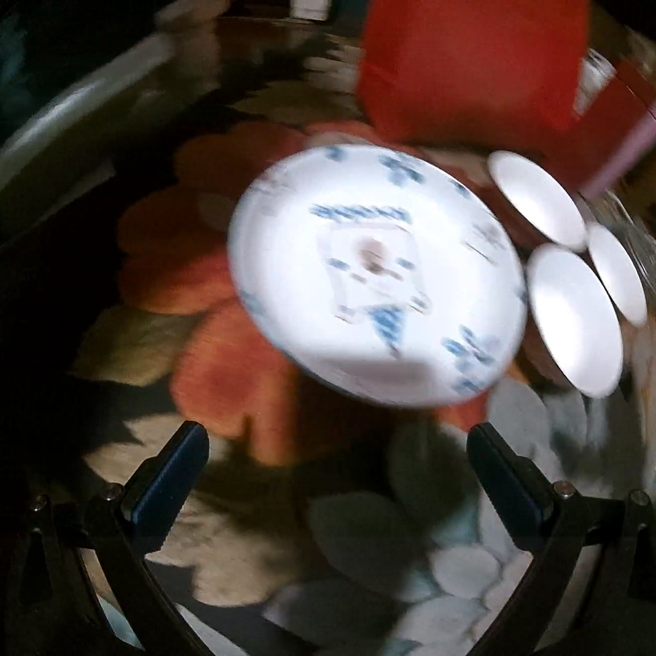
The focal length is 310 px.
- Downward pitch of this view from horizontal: 68°
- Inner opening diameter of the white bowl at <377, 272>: 6.9 inches
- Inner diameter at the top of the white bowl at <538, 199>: 3.8 inches
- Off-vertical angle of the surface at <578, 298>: 42°
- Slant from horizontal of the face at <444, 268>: 2°
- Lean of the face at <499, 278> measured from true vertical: 29°
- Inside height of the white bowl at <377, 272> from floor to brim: 1.2 inches
